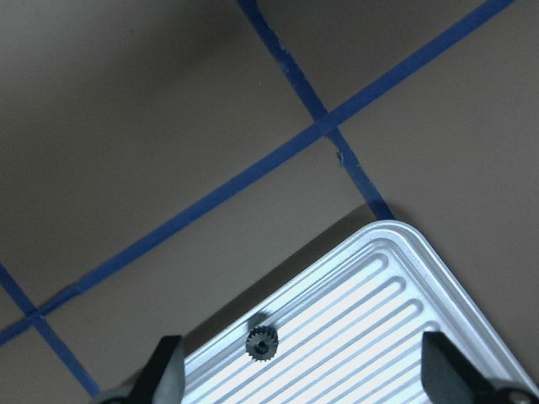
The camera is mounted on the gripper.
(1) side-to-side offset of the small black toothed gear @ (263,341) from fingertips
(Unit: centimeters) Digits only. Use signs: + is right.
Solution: -1.7
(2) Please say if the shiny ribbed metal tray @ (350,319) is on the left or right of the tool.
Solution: right
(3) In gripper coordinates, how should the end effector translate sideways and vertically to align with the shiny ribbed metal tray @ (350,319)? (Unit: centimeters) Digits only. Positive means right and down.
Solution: 4.2, 3.3
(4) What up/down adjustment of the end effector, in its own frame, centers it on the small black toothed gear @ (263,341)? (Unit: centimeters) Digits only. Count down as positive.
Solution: 4.6
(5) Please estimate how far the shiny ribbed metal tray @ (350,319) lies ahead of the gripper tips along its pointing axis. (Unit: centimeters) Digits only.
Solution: 10.2
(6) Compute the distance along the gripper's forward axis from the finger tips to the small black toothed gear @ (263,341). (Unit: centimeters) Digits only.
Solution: 9.7
